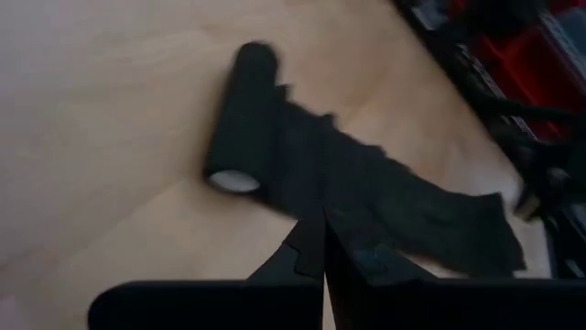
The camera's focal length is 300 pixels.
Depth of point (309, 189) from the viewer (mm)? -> About 225 mm.
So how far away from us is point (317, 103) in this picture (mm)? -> That's 281 mm.
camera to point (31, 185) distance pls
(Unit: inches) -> Depth: 5 in.
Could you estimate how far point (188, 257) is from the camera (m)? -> Roughly 0.15 m from the viewpoint.
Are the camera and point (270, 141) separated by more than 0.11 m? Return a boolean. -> True
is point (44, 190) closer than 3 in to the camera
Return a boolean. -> False
